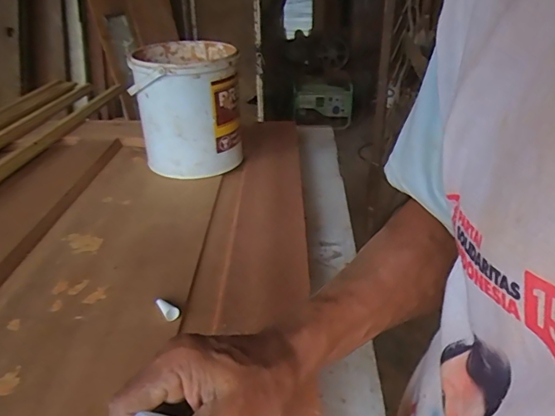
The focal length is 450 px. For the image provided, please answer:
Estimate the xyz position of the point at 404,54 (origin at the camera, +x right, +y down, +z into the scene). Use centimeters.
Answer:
(52.5, -63.6, 185.9)

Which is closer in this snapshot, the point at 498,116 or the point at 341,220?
the point at 498,116

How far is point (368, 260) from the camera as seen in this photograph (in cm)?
38.0

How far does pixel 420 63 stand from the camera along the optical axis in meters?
1.933

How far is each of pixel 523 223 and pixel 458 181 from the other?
0.090 meters

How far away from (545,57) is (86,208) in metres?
0.620

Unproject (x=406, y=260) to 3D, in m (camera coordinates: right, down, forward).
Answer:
(0.109, 0.045, 0.379)

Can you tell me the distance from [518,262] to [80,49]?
7.609 ft

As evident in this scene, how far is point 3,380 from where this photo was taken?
15.62 inches

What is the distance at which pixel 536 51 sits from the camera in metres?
0.198

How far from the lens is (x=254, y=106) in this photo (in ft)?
8.066

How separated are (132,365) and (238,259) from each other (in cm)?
17.8

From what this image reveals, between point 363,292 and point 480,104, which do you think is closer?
point 480,104

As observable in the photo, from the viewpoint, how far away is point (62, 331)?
0.447 m

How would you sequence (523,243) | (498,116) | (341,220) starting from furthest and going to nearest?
1. (341,220)
2. (498,116)
3. (523,243)

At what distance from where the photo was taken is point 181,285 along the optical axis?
0.519 m

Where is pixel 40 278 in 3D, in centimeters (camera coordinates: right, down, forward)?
(-27.6, 8.2, 51.9)

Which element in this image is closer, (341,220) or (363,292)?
(363,292)

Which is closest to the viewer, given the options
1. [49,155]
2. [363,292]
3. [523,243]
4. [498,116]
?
[523,243]

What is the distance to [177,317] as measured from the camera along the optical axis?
1.525 ft

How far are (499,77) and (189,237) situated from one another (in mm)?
460

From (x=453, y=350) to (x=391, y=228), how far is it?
0.398ft

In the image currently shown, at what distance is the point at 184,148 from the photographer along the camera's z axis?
28.86 inches
